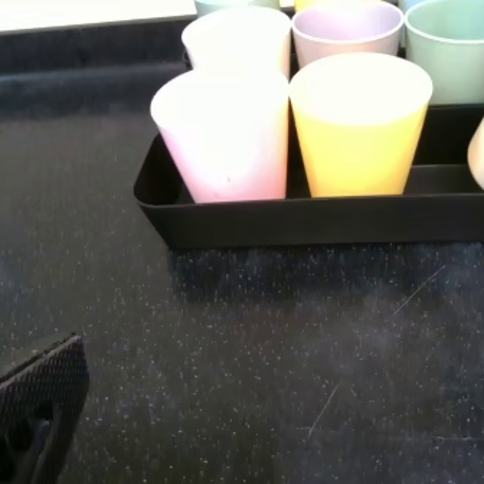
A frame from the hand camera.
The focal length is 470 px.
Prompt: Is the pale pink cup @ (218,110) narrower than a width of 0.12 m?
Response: Yes.

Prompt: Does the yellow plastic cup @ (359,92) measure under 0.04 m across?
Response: No.

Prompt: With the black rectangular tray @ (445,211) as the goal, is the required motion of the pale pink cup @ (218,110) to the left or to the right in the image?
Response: Right.

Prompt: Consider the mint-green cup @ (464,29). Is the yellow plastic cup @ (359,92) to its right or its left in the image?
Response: Left.

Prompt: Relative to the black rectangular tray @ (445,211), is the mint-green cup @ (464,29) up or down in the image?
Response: Up.

